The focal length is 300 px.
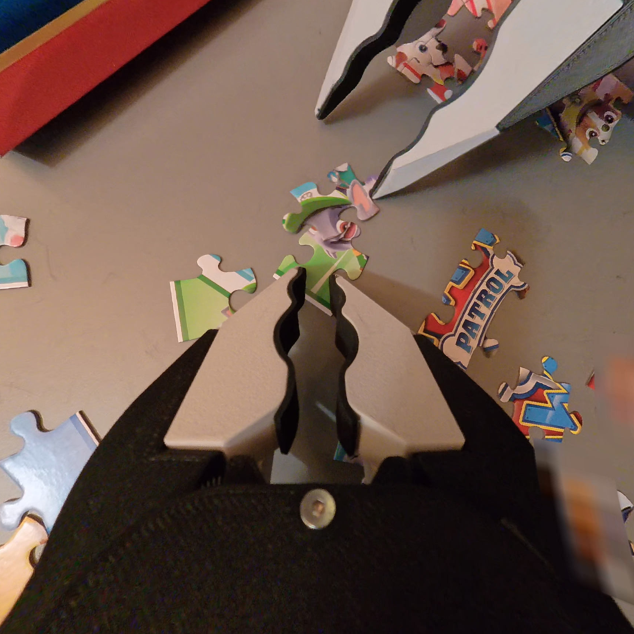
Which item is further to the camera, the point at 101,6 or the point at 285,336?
the point at 101,6

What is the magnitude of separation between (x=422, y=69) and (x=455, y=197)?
8.7 centimetres

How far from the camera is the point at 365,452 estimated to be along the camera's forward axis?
2.97 inches

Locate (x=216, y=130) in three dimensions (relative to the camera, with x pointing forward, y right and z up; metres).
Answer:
(0.158, -0.054, 0.100)

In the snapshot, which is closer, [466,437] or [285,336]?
[466,437]

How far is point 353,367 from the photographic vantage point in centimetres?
8.3

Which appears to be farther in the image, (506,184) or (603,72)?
(506,184)

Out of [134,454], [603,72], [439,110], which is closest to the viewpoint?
[134,454]

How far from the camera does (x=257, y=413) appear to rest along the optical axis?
7.1 cm

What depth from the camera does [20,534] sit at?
0.124m

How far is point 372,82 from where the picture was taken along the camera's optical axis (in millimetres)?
175

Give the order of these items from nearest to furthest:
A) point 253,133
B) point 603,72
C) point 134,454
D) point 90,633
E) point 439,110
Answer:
point 90,633 → point 134,454 → point 603,72 → point 439,110 → point 253,133

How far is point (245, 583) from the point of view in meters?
0.044

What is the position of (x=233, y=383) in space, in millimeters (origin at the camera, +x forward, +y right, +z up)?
(79, -22, -17)

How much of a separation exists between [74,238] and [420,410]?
0.167 m

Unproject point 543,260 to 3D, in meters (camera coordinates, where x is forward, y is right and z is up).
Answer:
(0.174, 0.135, 0.034)

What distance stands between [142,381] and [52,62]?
0.139 meters

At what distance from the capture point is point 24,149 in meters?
0.144

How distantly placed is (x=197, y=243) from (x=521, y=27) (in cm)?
15.2

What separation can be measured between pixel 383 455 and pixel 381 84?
205mm

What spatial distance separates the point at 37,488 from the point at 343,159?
0.209m

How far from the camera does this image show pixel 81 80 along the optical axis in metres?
0.132

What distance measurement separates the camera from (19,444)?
128mm
